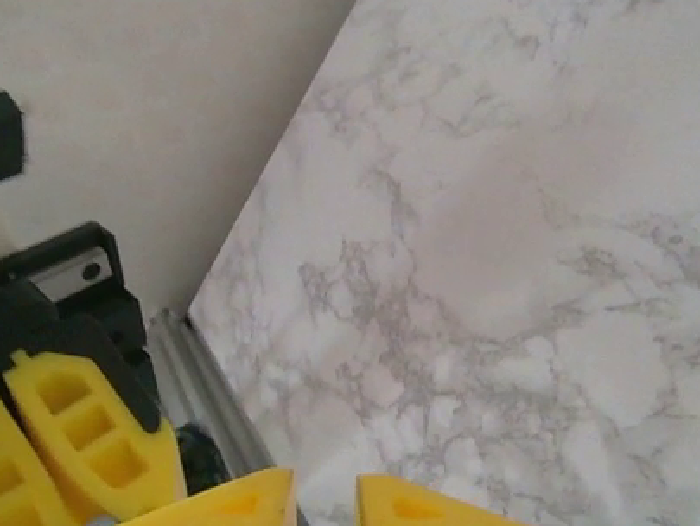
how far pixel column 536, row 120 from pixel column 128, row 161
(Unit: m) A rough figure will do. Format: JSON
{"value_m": 0.44}
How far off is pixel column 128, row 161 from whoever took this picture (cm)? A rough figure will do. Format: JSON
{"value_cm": 68}
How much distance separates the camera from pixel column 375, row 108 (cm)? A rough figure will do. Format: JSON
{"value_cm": 54}
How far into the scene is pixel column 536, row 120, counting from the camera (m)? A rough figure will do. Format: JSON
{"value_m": 0.39}
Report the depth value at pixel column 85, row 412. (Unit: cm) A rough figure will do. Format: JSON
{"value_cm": 16}
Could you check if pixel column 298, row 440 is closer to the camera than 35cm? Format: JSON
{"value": false}
